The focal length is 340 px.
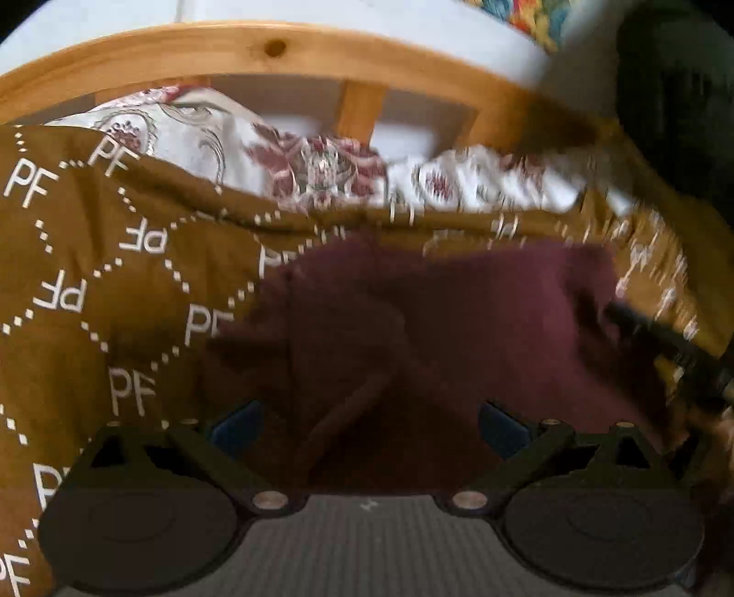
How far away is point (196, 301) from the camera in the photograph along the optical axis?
0.631 ft

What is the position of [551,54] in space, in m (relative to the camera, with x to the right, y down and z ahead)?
(0.305, -0.443, 0.384)

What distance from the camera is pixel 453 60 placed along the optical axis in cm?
30.4

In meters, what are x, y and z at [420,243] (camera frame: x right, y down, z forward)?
(0.039, -0.059, 0.266)

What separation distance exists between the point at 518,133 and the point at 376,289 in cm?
40.0

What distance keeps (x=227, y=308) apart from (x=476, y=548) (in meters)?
0.20

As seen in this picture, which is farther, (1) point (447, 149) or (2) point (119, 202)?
(1) point (447, 149)

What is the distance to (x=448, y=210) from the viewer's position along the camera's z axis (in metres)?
0.29

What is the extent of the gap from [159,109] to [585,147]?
57.1 cm

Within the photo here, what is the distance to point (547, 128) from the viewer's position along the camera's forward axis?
1.425 feet

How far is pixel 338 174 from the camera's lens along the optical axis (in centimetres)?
31.8

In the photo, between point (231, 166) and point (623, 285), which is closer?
point (231, 166)

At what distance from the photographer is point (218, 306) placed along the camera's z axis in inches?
7.95

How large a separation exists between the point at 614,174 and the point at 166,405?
0.59 meters

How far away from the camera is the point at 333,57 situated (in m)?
0.26

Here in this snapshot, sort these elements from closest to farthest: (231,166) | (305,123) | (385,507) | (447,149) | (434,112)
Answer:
(385,507) < (231,166) < (305,123) < (434,112) < (447,149)

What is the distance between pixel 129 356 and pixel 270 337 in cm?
8.2

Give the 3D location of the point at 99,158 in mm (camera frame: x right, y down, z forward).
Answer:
(-181, -105, 152)

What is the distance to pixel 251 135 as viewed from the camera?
268mm

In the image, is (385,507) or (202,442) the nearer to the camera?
(385,507)

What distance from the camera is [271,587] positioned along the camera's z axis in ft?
0.12

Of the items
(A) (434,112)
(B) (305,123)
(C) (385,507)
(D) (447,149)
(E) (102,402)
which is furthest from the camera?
(D) (447,149)

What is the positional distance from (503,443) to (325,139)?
326 millimetres
